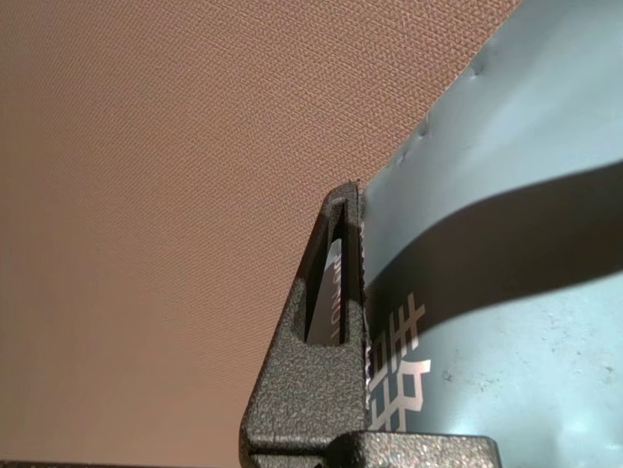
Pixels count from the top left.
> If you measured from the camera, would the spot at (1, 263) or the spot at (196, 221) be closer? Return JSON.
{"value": "spot at (196, 221)"}
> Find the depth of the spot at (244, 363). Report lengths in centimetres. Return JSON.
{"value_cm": 25.6}
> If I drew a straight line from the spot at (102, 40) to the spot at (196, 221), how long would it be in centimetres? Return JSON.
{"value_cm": 8.7}
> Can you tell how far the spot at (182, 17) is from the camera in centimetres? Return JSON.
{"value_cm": 18.3}
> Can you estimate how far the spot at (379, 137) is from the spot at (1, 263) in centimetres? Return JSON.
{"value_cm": 33.0}
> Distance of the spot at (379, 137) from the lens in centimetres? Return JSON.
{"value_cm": 16.0}
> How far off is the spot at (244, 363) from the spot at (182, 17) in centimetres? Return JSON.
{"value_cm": 16.7}
